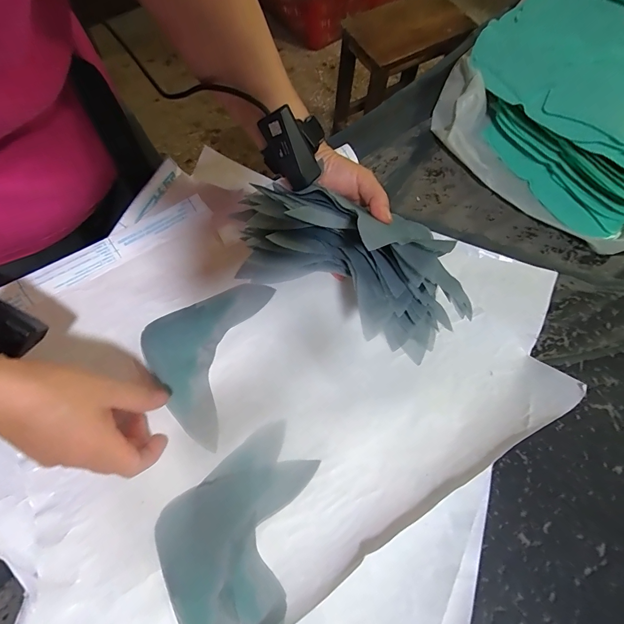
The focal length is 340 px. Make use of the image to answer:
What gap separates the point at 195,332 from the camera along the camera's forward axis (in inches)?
14.48

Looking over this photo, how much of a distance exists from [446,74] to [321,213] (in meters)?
0.358

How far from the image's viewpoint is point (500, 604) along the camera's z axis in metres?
0.301

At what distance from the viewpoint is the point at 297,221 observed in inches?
11.74

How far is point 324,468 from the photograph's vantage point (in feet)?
1.088

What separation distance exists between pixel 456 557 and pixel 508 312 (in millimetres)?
235

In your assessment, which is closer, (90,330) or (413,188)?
(90,330)

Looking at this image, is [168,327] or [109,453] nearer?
[109,453]

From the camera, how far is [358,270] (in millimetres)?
288

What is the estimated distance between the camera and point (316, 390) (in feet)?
1.206

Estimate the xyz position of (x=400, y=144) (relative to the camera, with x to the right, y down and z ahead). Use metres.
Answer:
(0.119, -0.226, 0.459)

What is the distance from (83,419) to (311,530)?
21.5 cm

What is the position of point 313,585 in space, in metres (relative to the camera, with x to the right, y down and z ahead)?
(0.001, 0.232, 0.289)

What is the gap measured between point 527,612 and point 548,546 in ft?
0.187

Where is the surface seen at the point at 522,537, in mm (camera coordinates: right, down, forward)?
(197, 211, 318)

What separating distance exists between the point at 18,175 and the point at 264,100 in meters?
0.220

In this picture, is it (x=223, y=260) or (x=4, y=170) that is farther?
(x=223, y=260)

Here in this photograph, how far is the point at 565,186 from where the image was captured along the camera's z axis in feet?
1.408

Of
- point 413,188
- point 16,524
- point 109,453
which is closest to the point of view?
point 109,453

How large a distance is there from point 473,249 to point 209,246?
1.006ft

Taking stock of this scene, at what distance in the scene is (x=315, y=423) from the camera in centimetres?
35.3

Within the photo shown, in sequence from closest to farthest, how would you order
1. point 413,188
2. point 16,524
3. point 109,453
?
point 109,453
point 16,524
point 413,188

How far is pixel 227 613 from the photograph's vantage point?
28.8 cm
